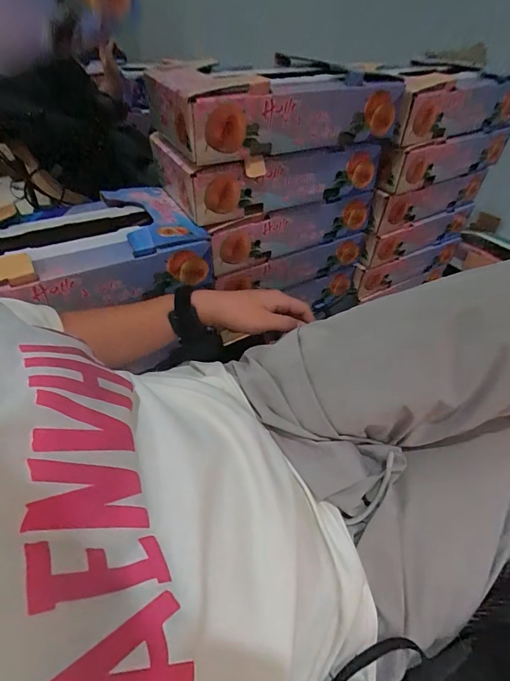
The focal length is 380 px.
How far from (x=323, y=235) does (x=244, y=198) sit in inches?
8.98

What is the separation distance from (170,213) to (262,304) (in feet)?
1.103

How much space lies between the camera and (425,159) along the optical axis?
832mm

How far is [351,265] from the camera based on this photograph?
3.045 feet

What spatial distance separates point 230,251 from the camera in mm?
728

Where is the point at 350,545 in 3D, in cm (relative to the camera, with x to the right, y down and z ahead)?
(8.6, 18.3, 33.7)

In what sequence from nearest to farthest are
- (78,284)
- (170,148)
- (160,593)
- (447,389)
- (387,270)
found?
(160,593), (447,389), (78,284), (170,148), (387,270)

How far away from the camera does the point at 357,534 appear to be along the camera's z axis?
35.1 cm

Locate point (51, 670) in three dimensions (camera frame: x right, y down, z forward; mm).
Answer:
(-71, 115, 132)

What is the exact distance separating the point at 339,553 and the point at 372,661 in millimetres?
84

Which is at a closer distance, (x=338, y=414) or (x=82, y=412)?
(x=82, y=412)

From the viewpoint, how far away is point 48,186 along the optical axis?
39.38 inches

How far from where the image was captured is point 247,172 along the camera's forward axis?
0.648 metres

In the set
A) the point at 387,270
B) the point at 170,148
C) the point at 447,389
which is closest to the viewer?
the point at 447,389

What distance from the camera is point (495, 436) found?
404mm

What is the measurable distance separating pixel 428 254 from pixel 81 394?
1054 millimetres

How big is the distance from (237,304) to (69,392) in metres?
0.295

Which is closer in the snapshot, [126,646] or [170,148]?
[126,646]

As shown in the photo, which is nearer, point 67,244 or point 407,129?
point 67,244

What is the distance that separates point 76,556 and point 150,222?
1.976ft

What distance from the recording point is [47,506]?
0.169 meters

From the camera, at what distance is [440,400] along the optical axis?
355mm

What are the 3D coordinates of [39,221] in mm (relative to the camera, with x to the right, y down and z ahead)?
(-386, -213, 674)
